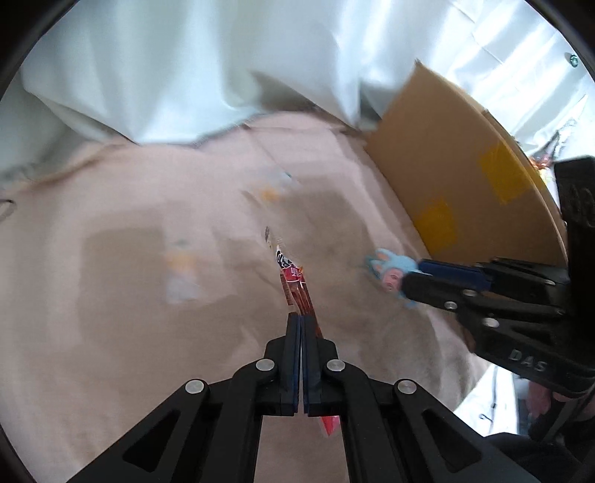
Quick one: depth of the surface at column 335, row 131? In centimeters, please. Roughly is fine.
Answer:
30cm.
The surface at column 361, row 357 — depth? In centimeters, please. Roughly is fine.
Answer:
18cm.
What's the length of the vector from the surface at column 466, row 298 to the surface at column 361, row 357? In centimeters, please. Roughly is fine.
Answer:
11cm.
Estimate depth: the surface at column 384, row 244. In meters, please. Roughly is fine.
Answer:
0.24m.
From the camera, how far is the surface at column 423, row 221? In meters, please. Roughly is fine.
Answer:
0.25m.
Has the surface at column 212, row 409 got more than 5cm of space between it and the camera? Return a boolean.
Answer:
True
